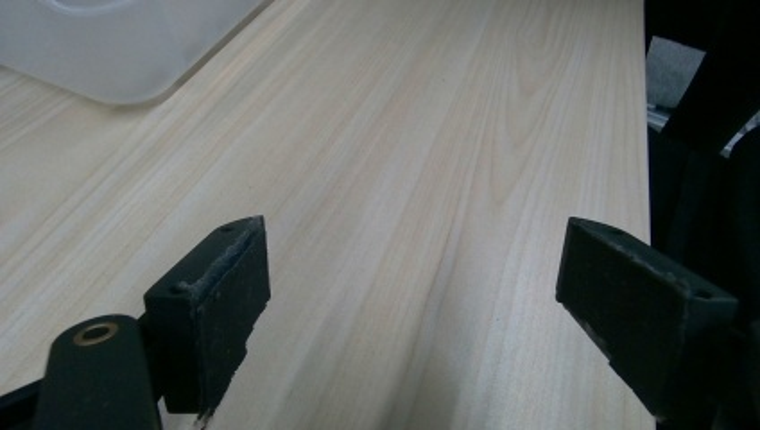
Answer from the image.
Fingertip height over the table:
4 cm
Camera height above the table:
13 cm
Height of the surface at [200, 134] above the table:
0 cm
